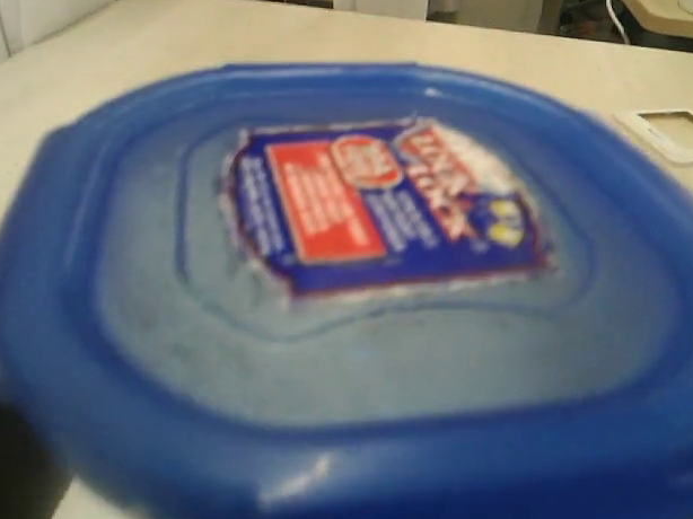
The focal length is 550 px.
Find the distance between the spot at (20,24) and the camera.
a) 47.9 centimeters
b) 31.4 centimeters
a)
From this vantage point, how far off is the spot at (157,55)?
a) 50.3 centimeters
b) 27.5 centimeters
a)
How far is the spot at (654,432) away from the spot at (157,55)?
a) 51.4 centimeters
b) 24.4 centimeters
a)
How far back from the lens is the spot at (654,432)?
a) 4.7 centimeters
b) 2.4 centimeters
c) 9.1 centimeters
c)
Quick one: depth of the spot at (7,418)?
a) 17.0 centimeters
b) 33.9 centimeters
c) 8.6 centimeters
c)
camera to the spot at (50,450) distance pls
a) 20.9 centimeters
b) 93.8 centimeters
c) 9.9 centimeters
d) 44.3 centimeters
c)
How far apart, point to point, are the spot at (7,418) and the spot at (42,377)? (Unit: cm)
1.0 centimeters
